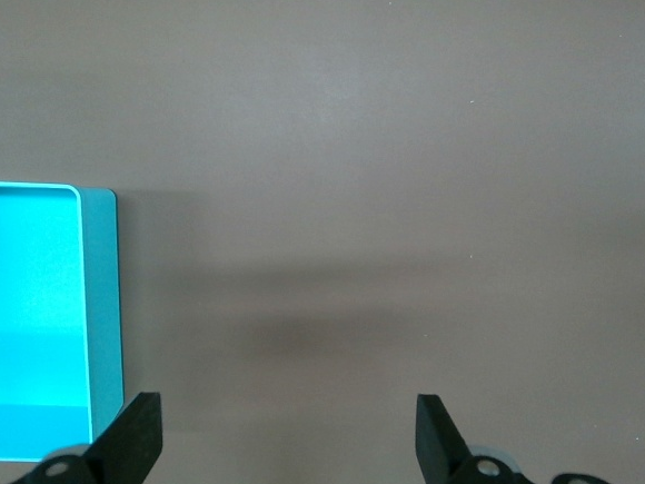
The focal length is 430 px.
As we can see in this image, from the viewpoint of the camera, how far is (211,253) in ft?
1.840

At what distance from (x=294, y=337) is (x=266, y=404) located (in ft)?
0.348

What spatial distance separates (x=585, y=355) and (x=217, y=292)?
51.0 centimetres

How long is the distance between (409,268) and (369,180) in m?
0.127

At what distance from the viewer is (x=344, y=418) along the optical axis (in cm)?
60.4

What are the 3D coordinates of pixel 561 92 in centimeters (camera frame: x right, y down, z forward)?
(29.6, -18.5, 53.2)

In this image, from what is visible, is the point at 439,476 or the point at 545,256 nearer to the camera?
the point at 439,476

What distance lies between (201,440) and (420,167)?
18.94 inches

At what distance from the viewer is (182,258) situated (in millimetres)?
562

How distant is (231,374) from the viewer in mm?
591

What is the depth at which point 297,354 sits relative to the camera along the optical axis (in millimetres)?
587

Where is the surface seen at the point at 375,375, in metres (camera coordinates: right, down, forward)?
(0.072, 0.183, 0.594)

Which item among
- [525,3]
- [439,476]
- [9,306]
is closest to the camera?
[439,476]

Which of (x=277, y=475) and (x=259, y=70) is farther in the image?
(x=277, y=475)

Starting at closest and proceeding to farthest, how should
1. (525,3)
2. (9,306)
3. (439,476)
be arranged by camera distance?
1. (439,476)
2. (525,3)
3. (9,306)

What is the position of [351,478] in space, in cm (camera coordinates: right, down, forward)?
(4.2, 34.2, 62.2)

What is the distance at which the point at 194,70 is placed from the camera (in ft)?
1.710

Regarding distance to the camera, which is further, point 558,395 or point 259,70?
point 558,395

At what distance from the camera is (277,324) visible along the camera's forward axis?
579mm

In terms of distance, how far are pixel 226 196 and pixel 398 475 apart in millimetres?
464

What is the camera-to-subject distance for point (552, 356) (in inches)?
23.34

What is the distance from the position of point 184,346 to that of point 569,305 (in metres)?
0.524

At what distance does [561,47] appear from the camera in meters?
0.522
